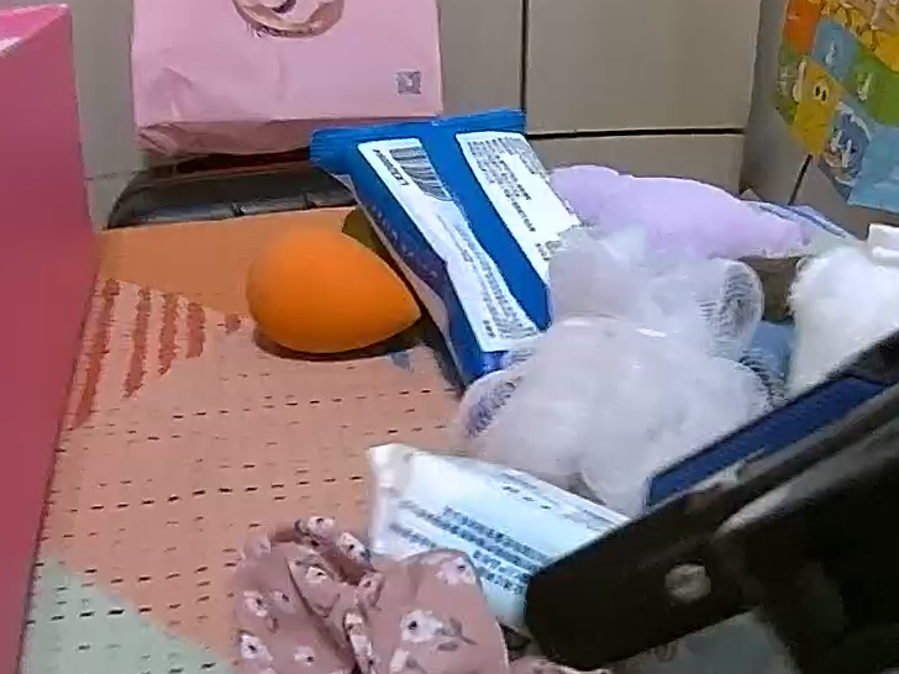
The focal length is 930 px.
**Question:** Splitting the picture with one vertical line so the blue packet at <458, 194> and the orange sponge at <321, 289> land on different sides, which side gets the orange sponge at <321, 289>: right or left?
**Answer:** Left

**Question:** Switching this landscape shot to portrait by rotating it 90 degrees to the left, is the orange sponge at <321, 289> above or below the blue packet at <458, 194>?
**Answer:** Below

